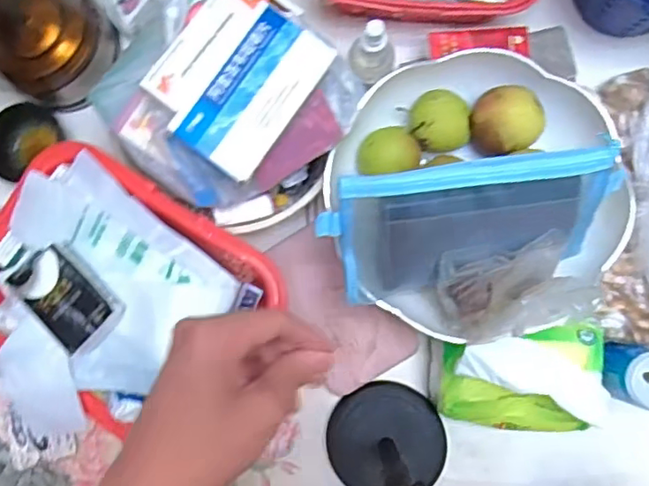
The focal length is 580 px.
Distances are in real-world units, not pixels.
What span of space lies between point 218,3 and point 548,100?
281mm

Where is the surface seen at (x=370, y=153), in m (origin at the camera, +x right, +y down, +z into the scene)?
(0.038, -0.076, 0.498)

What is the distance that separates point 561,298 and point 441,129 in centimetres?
16.4

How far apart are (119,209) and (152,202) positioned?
3.4 centimetres

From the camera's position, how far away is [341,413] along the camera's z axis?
0.55 metres

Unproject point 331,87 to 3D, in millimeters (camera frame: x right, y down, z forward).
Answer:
(5, -126, 470)

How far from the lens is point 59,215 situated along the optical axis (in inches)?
17.76

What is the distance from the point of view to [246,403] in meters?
0.28

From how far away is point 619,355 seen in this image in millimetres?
527

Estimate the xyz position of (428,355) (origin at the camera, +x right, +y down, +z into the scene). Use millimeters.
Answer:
(97, 105, 559)

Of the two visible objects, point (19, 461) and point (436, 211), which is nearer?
point (436, 211)

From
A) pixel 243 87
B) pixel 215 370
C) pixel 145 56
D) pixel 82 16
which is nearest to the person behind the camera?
pixel 215 370

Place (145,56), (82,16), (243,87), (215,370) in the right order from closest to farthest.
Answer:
(215,370), (243,87), (145,56), (82,16)

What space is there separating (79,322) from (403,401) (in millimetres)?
298

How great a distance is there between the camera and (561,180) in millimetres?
442

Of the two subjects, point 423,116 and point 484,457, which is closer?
point 423,116

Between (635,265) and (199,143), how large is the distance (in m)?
0.38

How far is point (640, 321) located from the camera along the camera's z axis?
1.708 ft

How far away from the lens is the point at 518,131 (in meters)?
0.50

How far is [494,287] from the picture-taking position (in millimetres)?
467

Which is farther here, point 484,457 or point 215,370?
point 484,457

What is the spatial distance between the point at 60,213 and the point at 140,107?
110mm

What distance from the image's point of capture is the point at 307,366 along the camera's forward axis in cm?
32.4
